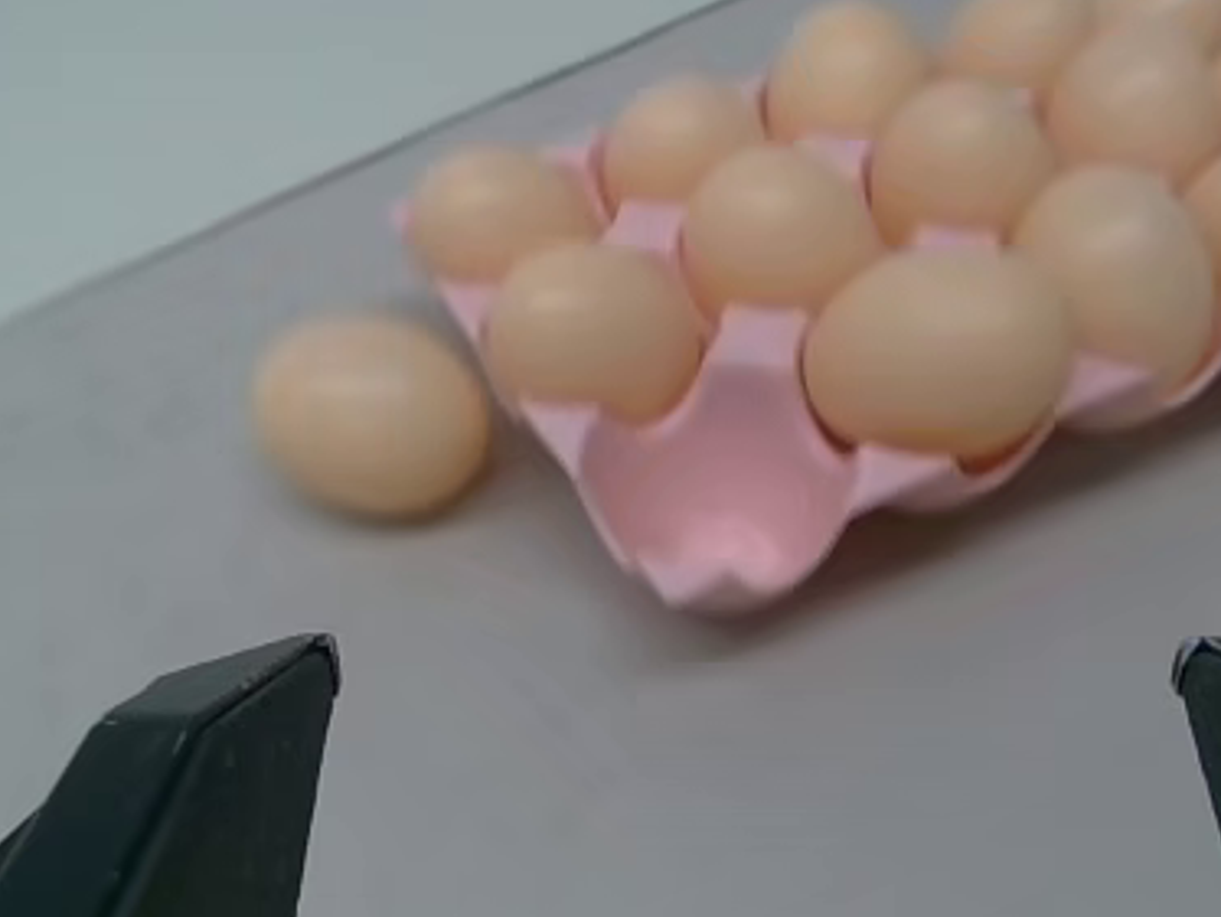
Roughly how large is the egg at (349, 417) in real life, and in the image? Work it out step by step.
Actual size ~ 4.4 cm
Endpoints: (256, 417), (488, 417)
Apparent size = 488 - 256 = 232 px
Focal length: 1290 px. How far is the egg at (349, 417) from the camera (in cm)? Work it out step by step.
Distance from the camera = focal length * actual size / apparent size = 1290 * 4.4 / 232 = 24.5 cm
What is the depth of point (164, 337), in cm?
30.1
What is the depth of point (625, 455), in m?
0.236
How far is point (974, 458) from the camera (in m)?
0.234
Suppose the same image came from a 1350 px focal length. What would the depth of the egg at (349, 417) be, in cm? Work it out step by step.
Distance from the camera = focal length * actual size / apparent size = 1350 * 4.4 / 232 = 25.6 cm
